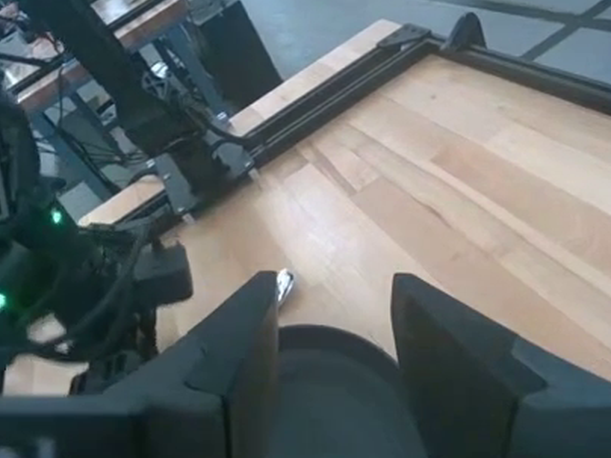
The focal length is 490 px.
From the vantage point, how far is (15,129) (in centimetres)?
33.1

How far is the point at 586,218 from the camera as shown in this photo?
416 mm

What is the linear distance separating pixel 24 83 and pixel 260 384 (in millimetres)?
2043

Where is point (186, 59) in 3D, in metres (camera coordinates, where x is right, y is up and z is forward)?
(-0.548, 0.781, 2.228)

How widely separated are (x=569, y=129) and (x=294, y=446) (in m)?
0.398

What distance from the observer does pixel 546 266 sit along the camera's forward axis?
1.315ft

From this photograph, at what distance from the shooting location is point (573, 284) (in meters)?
0.380

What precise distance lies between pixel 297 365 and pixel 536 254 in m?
0.220

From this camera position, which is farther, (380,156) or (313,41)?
(313,41)

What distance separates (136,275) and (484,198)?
32.8cm

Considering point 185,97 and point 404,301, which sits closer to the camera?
point 404,301

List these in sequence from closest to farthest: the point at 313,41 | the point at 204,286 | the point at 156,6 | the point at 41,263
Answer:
the point at 41,263 < the point at 204,286 < the point at 156,6 < the point at 313,41

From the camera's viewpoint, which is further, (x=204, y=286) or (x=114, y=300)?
(x=204, y=286)

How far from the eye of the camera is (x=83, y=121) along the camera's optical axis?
7.117ft

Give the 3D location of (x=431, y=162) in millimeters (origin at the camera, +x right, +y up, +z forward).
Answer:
(140, 74, 548)

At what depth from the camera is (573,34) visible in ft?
6.686

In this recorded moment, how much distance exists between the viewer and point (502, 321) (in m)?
0.384

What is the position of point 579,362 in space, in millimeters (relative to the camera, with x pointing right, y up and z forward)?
(189, -91, 341)

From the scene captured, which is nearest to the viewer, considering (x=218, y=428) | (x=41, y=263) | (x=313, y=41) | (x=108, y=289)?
(x=218, y=428)

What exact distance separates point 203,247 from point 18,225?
0.302 metres

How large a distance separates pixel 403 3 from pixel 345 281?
292.9 centimetres

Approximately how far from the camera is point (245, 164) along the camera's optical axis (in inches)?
26.11

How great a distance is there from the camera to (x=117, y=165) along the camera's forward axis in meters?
2.313
